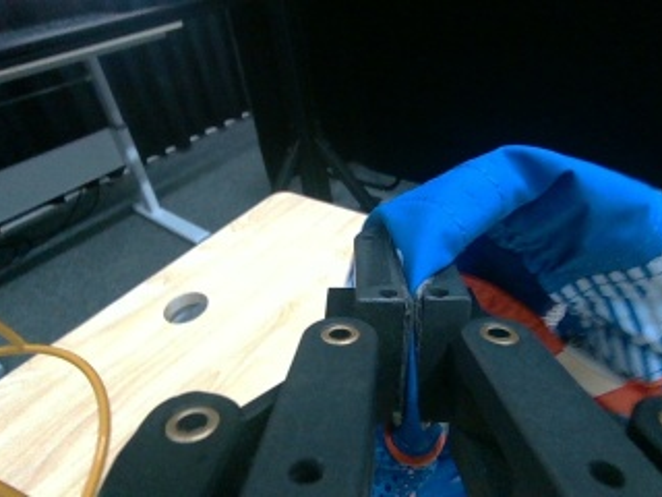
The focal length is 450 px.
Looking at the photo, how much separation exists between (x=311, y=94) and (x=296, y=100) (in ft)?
0.214

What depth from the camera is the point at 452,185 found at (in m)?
0.102

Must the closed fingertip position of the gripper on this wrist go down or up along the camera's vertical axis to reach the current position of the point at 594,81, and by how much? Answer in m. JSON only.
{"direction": "up", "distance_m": 0.414}

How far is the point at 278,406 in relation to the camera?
0.189 ft

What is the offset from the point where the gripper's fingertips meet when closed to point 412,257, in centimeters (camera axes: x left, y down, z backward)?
(-0.2, -0.6, 2.2)

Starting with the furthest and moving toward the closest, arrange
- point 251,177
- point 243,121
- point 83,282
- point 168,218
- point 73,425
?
point 243,121
point 251,177
point 168,218
point 83,282
point 73,425

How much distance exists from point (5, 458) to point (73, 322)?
1.190 m

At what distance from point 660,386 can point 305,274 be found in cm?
43.3

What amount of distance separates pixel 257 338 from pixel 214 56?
2248mm

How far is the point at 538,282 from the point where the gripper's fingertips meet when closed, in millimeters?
53

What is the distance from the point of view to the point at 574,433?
0.168ft

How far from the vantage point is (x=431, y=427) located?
8.6 cm

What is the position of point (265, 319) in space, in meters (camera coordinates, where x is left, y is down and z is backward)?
(0.069, 0.076, -0.482)

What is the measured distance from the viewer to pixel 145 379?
1.436 ft

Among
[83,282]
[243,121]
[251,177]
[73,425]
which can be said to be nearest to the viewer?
[73,425]

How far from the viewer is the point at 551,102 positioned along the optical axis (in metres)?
1.156

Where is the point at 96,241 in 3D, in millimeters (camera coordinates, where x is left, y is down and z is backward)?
(932, -29, -1826)

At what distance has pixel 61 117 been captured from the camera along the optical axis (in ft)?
5.915

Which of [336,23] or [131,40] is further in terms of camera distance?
[336,23]

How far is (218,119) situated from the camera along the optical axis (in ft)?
8.257

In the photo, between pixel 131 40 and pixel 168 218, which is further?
pixel 168 218

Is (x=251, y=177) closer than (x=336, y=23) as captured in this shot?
No

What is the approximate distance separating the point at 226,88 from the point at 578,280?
2.595 meters

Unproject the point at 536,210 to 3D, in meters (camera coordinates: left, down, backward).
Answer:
(-0.052, -0.010, -0.112)

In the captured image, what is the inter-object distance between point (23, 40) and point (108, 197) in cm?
115.4

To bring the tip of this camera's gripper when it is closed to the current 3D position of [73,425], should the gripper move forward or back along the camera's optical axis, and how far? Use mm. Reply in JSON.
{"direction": "forward", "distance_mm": 295}

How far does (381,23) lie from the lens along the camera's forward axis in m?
1.376
